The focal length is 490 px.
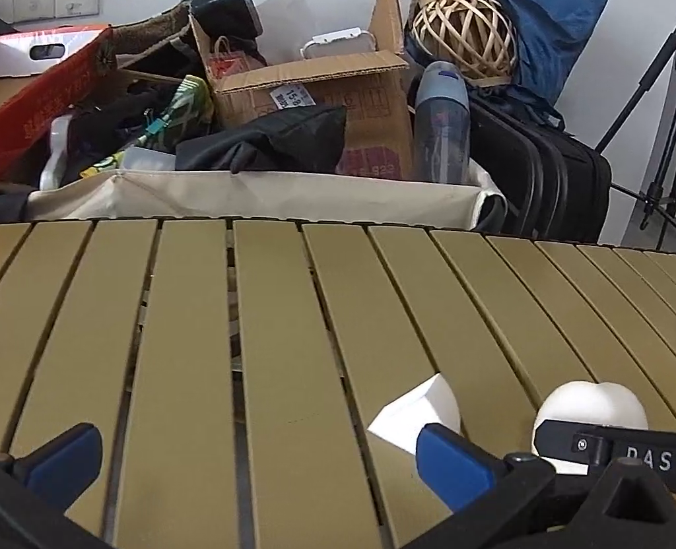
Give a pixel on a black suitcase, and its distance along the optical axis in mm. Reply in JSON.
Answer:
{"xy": [541, 176], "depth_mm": 472}

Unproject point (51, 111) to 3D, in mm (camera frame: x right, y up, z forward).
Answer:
(-327, 200, 486)

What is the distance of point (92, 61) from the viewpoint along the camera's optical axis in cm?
55.1

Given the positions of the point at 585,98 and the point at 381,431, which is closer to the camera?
the point at 381,431

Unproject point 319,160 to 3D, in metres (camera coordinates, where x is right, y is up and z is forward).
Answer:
(-0.016, 0.112, 0.477)

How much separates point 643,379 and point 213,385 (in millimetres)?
307

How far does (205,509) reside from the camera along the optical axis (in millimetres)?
193

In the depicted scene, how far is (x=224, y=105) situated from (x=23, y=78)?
35.9 cm

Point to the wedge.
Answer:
(416, 414)

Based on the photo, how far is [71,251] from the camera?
352mm

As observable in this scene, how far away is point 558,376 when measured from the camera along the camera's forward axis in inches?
12.08

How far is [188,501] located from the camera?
195 mm

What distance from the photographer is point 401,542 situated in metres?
0.194

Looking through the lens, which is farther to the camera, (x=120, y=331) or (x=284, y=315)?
(x=284, y=315)

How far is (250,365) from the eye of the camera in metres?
0.276

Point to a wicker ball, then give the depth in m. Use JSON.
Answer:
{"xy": [462, 28], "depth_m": 0.771}

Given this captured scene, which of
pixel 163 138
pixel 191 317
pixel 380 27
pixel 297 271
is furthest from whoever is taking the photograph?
pixel 380 27

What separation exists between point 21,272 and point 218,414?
0.683ft

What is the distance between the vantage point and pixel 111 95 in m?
0.632

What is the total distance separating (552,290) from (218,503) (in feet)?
1.078
